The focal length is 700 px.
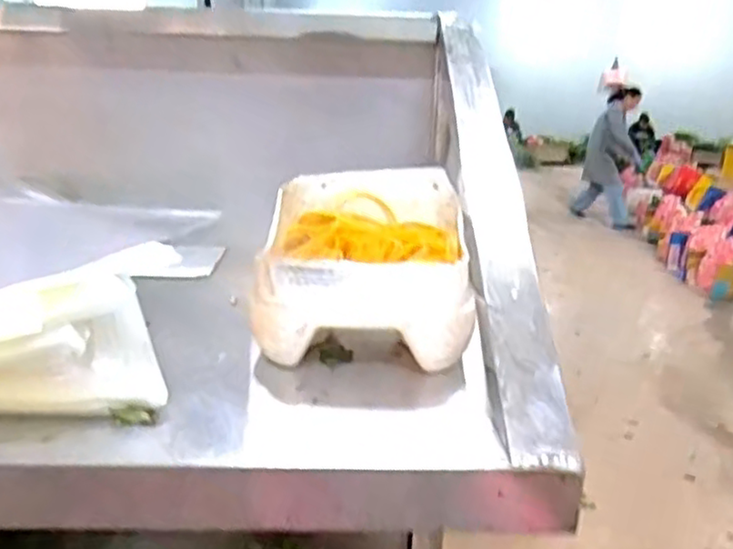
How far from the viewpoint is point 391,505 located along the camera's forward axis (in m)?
0.36

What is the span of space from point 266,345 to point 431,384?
0.363 feet

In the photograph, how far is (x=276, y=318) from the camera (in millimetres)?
445

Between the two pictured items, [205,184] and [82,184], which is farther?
[205,184]

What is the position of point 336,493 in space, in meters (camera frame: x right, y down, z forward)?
(-0.015, 0.114, 0.364)

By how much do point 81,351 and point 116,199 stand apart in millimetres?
512

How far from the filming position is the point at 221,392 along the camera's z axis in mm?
433

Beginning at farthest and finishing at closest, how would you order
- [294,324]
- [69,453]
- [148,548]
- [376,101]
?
1. [376,101]
2. [148,548]
3. [294,324]
4. [69,453]

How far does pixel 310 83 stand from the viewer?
893 millimetres

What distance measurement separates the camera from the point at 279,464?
358 mm

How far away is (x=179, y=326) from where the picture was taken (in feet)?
1.77

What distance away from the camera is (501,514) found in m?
0.36

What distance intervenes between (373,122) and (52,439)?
70.0cm

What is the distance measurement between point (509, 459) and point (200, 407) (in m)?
0.18

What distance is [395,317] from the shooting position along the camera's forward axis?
0.44 m

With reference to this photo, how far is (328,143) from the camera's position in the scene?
95.9 cm

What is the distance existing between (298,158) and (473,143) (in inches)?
17.22

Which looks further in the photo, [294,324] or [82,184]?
[82,184]

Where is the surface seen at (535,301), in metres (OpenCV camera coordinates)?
(0.105, 0.017, 0.434)

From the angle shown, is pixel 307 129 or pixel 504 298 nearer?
pixel 504 298

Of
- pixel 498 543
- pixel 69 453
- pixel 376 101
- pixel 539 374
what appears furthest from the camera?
pixel 498 543

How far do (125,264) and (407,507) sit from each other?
218 millimetres

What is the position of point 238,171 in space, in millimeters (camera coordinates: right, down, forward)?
(-168, -135, 914)
